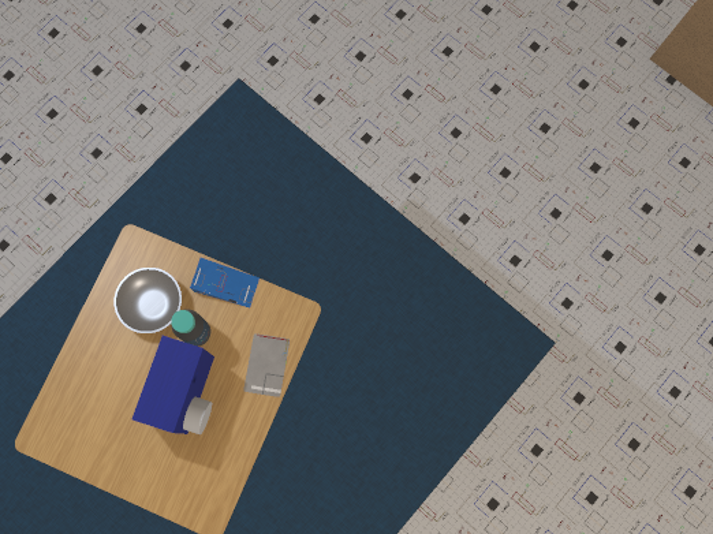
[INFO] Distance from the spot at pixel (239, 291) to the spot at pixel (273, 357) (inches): 4.3
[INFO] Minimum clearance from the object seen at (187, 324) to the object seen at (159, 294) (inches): 0.3
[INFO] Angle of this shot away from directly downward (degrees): 14
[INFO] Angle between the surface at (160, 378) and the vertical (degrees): 90
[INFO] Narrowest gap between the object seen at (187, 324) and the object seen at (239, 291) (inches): 1.4
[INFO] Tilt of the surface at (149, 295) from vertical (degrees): 89
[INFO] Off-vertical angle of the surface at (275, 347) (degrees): 90
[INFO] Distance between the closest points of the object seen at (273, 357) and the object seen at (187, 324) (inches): 2.5
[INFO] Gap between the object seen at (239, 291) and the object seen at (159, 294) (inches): 0.6
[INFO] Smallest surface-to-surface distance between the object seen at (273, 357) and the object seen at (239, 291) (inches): 1.6
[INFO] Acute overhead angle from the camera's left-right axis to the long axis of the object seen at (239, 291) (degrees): 16
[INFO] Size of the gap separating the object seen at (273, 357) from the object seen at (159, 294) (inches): 4.5
